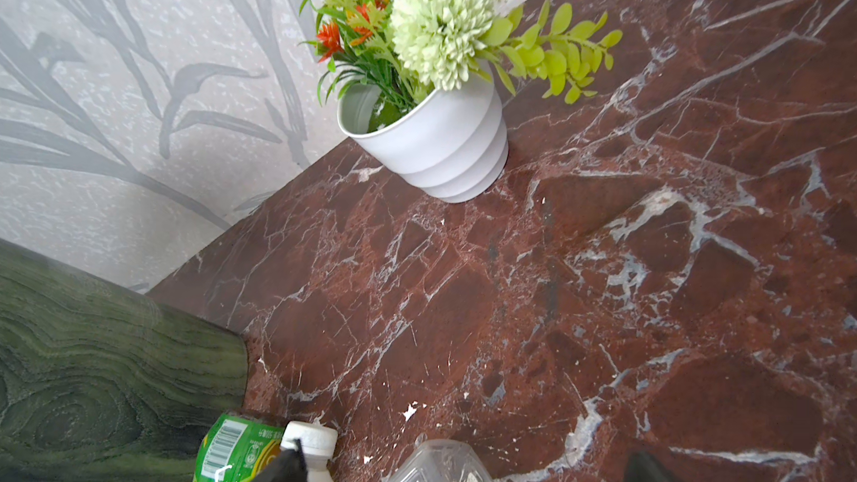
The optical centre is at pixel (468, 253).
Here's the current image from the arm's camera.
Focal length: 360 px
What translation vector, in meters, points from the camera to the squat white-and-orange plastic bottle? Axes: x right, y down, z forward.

(-0.110, 0.125, 0.274)

